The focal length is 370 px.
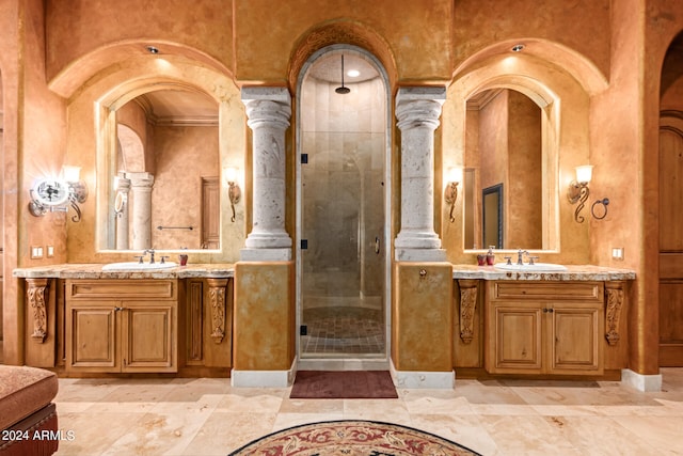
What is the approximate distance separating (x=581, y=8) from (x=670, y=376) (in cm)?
360

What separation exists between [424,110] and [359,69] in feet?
4.42

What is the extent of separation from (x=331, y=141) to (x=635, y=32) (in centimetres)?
301

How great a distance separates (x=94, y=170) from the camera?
3930mm

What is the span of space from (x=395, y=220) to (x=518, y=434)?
1.87 meters

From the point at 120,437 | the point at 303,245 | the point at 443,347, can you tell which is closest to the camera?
the point at 120,437

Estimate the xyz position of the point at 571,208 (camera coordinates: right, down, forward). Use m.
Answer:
(2.39, -0.20, 3.84)

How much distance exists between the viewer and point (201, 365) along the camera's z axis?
134 inches

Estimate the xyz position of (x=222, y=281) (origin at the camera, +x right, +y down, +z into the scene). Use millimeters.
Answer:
(-1063, 477, 3311)

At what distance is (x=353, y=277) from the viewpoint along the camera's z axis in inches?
176

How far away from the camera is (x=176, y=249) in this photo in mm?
3904

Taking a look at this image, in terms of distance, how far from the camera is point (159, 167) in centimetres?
385

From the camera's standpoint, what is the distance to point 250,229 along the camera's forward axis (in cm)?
350

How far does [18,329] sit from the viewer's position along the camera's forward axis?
11.0 ft

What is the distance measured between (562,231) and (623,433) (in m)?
1.94

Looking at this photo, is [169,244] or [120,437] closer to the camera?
[120,437]

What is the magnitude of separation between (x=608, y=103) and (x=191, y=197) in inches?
167

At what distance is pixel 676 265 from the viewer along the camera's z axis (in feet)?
12.3

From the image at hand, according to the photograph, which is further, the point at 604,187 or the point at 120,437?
the point at 604,187

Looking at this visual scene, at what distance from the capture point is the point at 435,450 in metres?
2.27

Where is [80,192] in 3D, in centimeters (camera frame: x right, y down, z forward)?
(-272, -37, 387)

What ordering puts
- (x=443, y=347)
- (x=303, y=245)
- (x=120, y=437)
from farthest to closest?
(x=303, y=245), (x=443, y=347), (x=120, y=437)

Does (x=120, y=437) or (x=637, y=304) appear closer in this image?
(x=120, y=437)
